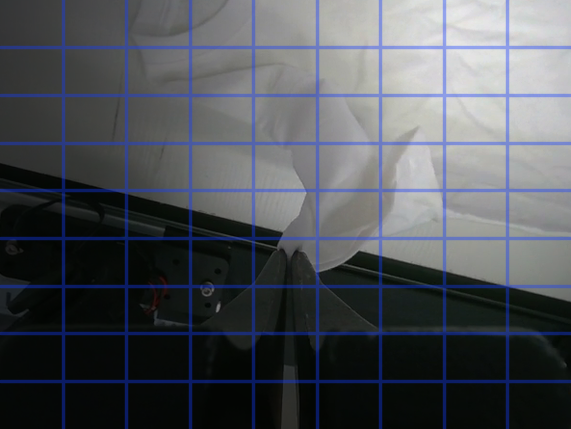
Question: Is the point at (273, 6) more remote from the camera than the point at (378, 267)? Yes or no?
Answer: no

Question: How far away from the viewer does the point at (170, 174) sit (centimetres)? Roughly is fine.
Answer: 33

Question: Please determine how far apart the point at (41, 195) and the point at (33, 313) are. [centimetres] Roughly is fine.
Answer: 14

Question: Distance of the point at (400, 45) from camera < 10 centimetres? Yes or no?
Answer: no

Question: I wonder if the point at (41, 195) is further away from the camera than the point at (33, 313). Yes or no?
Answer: yes

